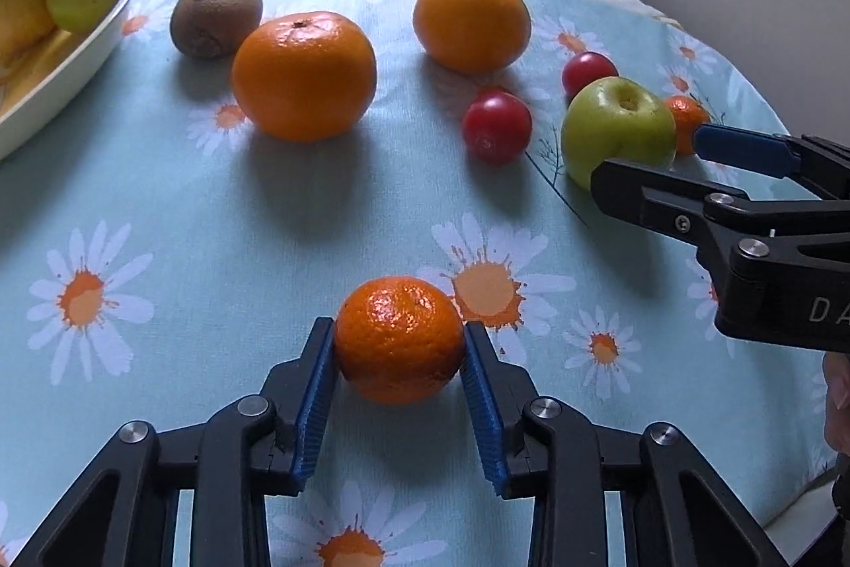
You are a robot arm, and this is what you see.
[request] What's the grasp width for the small red fruit at (x=496, y=122)? (Unit: cm) Just the number.
[reply] 3
[request] Distance from the kiwi at (x=217, y=11) to the small red fruit at (x=496, y=122)? (Unit: cm) Just the number.
[reply] 14
